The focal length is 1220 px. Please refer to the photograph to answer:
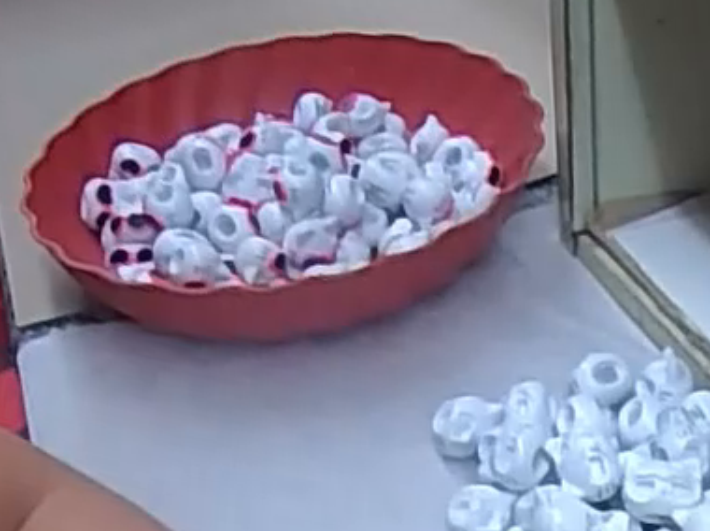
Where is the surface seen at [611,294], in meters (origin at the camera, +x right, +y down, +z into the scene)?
(0.113, 0.013, 0.535)

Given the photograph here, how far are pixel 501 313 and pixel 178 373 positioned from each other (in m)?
0.145

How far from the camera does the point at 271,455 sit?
48.3 cm

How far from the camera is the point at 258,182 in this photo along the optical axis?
0.574 metres

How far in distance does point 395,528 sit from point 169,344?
15.4cm

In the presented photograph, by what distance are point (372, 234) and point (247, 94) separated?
0.506 ft

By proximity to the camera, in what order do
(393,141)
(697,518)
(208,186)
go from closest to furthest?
(697,518)
(208,186)
(393,141)

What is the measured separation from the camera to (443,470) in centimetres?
46.0

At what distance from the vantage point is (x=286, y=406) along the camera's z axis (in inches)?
20.04

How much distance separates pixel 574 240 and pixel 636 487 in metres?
0.186

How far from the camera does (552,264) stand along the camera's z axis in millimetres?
568

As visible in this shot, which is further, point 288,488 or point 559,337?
point 559,337

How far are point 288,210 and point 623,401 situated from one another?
175mm

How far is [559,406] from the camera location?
18.05 inches

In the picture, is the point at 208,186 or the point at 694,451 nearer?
the point at 694,451

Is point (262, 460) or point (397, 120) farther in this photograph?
point (397, 120)

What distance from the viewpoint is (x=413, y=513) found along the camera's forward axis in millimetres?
447

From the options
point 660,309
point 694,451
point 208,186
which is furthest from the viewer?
point 208,186

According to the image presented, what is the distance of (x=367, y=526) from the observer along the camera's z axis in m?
0.447

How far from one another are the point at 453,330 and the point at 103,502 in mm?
234

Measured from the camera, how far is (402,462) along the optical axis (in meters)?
0.468

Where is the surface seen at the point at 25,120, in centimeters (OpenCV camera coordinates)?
(-30.6, -13.4, 113.6)

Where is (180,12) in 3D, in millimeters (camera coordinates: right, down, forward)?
(-150, -217, 1056)
